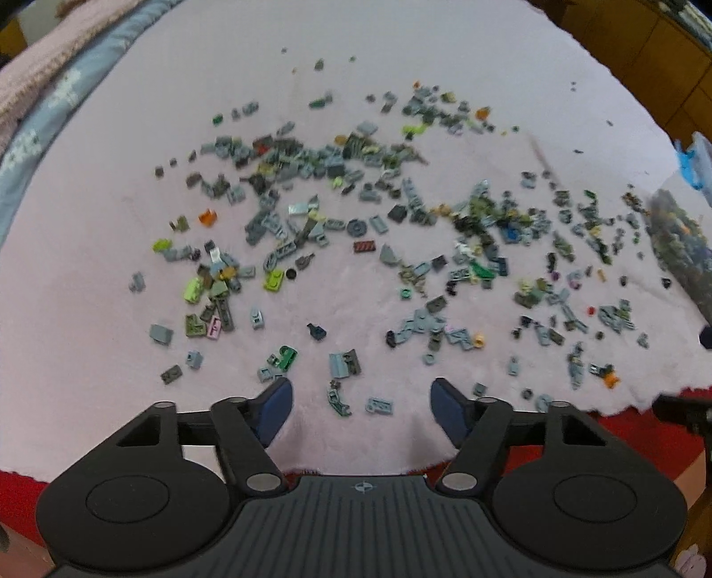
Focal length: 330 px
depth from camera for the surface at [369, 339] 0.230 m
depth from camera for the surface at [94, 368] 0.199 m
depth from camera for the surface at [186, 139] 0.294 m
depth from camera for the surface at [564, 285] 0.264 m
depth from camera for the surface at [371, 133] 0.311 m
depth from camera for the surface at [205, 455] 0.185 m
